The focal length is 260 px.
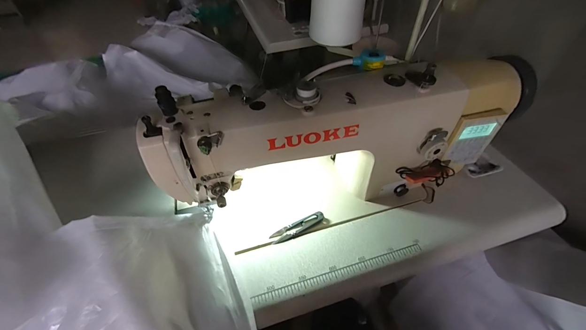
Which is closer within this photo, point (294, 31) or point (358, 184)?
point (358, 184)

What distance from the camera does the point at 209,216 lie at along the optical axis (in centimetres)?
47.8

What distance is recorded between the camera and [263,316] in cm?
38.3

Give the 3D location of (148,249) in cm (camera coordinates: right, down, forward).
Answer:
(-21.8, 12.7, 39.4)

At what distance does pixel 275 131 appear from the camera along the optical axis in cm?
33.1

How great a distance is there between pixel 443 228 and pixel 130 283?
496mm

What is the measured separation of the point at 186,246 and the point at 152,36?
112.4 centimetres

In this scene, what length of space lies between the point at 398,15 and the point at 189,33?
3.026 feet

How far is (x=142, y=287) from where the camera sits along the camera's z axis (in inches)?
14.32

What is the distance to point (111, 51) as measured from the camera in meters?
1.03

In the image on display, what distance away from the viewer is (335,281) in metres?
0.41

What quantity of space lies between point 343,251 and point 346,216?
6.9cm

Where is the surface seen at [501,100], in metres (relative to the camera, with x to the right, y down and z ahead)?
(0.328, -0.102, 0.411)

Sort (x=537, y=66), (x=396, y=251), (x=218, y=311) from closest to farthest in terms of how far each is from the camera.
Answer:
(x=218, y=311), (x=396, y=251), (x=537, y=66)

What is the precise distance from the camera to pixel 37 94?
1232mm

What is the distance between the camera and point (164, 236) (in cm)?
41.7

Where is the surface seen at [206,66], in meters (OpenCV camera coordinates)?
(-0.378, -0.427, 1.140)

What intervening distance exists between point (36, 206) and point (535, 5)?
48.58 inches

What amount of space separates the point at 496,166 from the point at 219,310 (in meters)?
0.61

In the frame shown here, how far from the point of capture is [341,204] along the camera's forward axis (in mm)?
497

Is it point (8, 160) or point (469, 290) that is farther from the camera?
point (469, 290)

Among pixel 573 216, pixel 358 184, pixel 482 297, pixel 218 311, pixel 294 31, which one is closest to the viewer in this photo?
pixel 218 311

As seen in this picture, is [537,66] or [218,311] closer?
[218,311]
